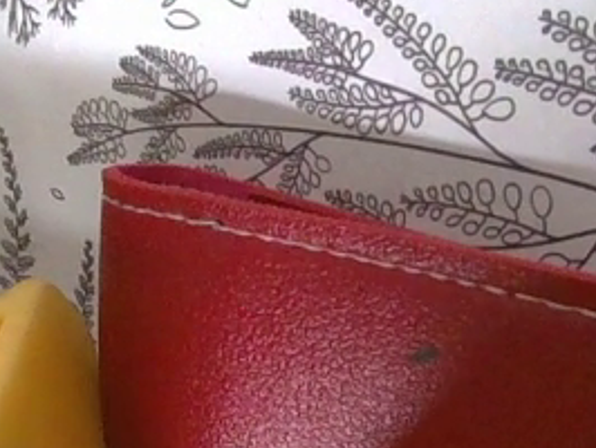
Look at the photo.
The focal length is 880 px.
| point (368, 153) depth (from camera) (cm) | 10.3 |
| point (469, 393) depth (from camera) (cm) | 8.4 |
| point (473, 115) depth (from camera) (cm) | 9.4 |
| point (184, 446) depth (from camera) (cm) | 10.3 |
| point (220, 346) depth (from camera) (cm) | 9.8 |
| point (498, 370) depth (from camera) (cm) | 8.2 |
| point (128, 28) range from camera (cm) | 12.6 |
| point (128, 28) distance from point (469, 393) (cm) | 7.3 |
